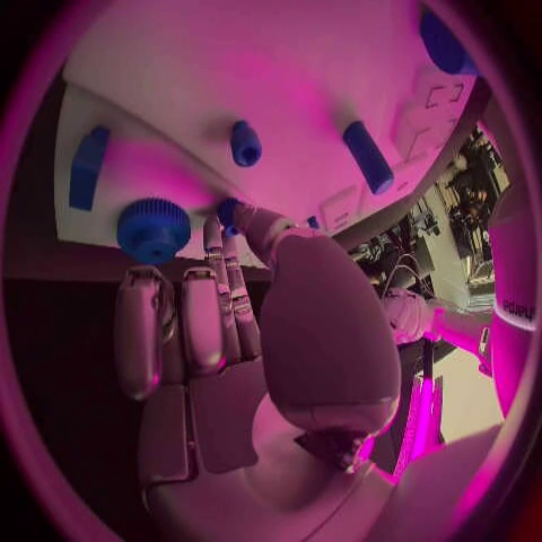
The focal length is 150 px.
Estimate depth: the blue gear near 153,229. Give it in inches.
Estimated at 3.5 inches.
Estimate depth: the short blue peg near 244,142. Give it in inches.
Estimated at 2.1 inches.
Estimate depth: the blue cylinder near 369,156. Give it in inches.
Estimated at 2.6 inches.
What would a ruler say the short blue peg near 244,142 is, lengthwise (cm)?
Best guess, 1.9 centimeters.
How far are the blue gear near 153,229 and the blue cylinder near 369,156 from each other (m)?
About 0.146 meters, straight-line.
